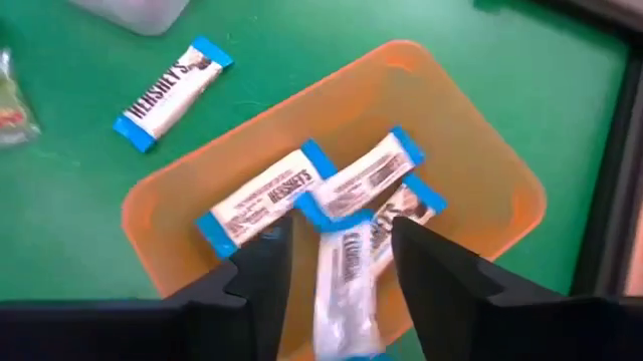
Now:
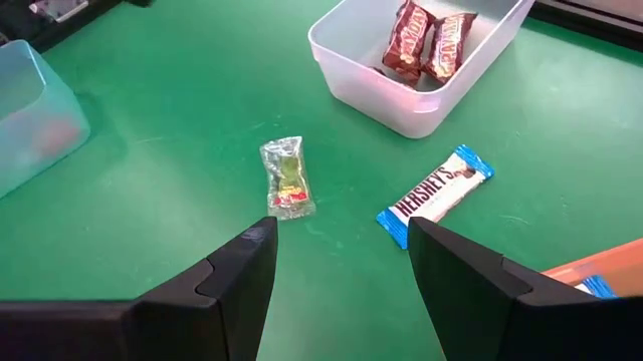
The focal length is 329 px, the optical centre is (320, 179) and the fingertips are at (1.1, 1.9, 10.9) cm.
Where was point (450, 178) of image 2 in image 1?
[185, 73]
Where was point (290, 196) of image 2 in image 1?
[2, 120]
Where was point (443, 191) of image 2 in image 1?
[177, 86]
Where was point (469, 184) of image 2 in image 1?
[204, 75]
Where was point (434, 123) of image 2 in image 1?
[171, 17]
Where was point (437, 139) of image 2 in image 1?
[176, 33]
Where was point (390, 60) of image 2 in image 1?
out of view
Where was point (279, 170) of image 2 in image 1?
out of view
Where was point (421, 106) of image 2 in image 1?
out of view
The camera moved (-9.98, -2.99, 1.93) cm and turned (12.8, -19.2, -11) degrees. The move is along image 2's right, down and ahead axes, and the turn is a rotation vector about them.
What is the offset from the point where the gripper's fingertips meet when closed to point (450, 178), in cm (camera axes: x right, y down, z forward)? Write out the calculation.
In image 1: (185, 73)
Lens distortion: small
Without the rotation = (185, 73) rotated by (-12.8, 19.2, 11) degrees = (318, 143)
Disparity in x = 318 - 450 = -132 px
Pixels from centre = 318 - 320 = -2 px
Depth = (focal length × move right - pixels from centre × move ahead) / disparity = (329 × (-9.98) - (-2) × 1.93) / (-132) = (-3283.42 - (-3.86)) / (-132) = -3279.56 / (-132) = 24.8 cm
Right of the camera = (x - centre x) × depth / focal length = (450 - 320) × 24.8 / 329 = 9.8 cm
Down from the camera = (y - centre y) × depth / focal length = (178 - 179) × 24.8 / 329 = -0.1 cm
Offset = (right, down, depth) - fingertips = (9.8, -0.1, 24.8) - (1.1, 1.9, 10.9) = (8.7, -2.0, 13.9) cm
Between the fingers? no
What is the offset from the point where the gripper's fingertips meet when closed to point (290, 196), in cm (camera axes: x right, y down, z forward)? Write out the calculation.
In image 1: (2, 120)
Lens distortion: small
Without the rotation = (2, 120) rotated by (-12.8, 19.2, 11) degrees = (179, 162)
Disparity in x = 179 - 290 = -111 px
Pixels from centre = 179 - 320 = -141 px
Depth = (focal length × move right - pixels from centre × move ahead) / disparity = (329 × (-9.98) - (-141) × 1.93) / (-111) = (-3283.42 - (-272.13)) / (-111) = -3011.29 / (-111) = 27.1 cm
Right of the camera = (x - centre x) × depth / focal length = (290 - 320) × 27.1 / 329 = -2.5 cm
Down from the camera = (y - centre y) × depth / focal length = (196 - 179) × 27.1 / 329 = 1.4 cm
Offset = (right, down, depth) - fingertips = (-2.5, 1.4, 27.1) - (1.1, 1.9, 10.9) = (-3.6, -0.5, 16.2) cm
Between the fingers? no
